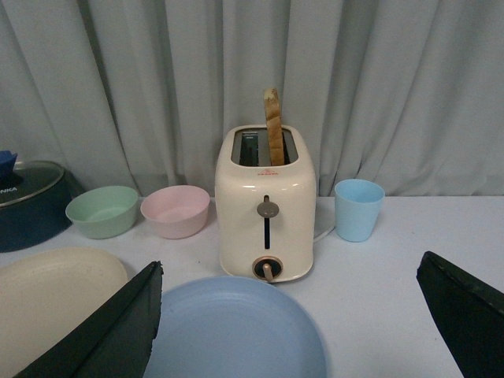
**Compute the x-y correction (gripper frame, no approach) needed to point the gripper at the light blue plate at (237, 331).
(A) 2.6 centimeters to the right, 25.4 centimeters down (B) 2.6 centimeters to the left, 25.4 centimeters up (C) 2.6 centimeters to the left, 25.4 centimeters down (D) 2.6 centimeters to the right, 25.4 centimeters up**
(C)

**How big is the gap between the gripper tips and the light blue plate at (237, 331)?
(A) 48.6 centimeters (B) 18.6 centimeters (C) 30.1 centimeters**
(C)

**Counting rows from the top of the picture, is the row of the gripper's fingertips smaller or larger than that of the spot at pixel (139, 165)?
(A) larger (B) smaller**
(A)

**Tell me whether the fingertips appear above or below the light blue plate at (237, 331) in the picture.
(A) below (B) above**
(B)

